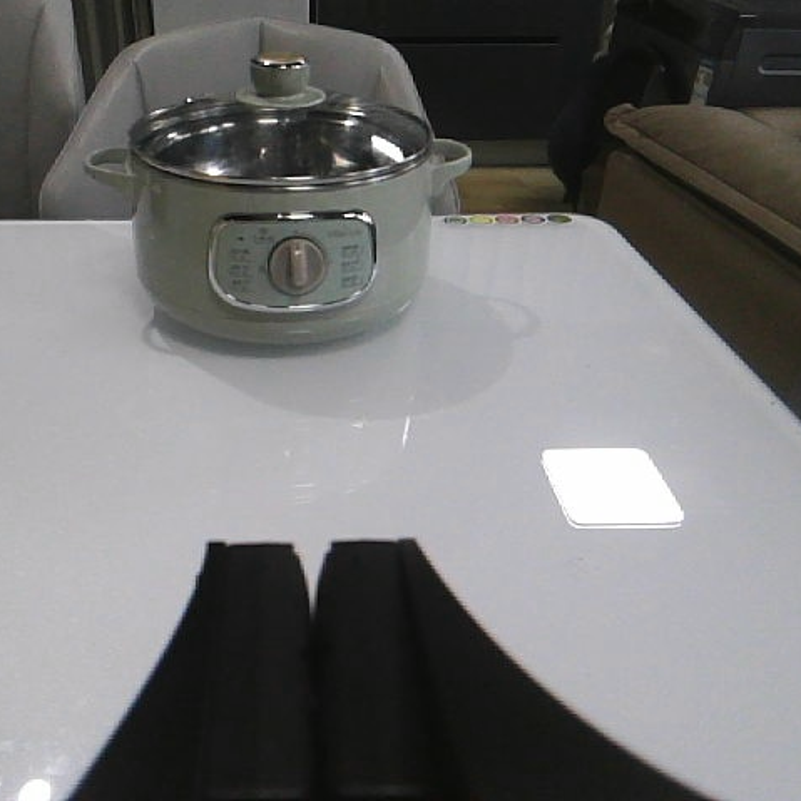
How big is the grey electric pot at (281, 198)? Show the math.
Actual span: about 25.7 cm
Edges: (129, 133), (422, 281)
Span in the image = sqrt((422 - 129)^2 + (281 - 133)^2) = 328 px
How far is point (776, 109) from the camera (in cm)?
166.5
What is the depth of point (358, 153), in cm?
60.8
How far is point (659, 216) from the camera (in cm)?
151.3
